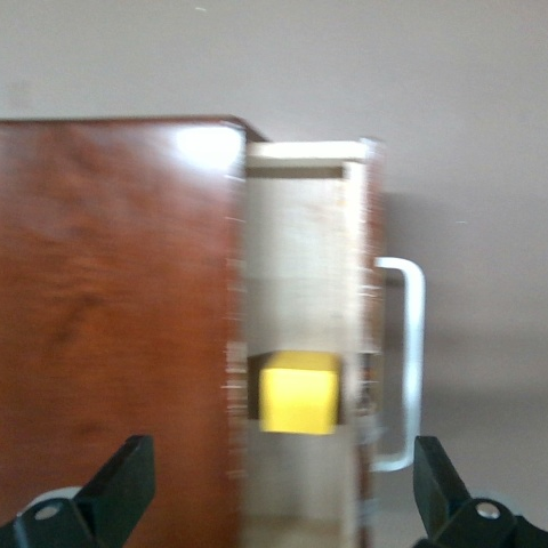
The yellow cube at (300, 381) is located 15.2 cm from the end effector's fingertips.
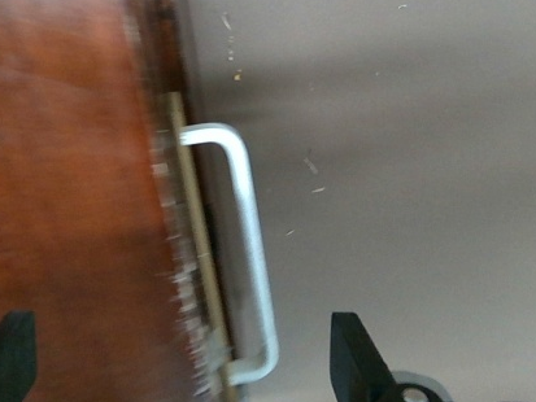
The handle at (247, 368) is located 17.7 cm from the end effector's fingertips.
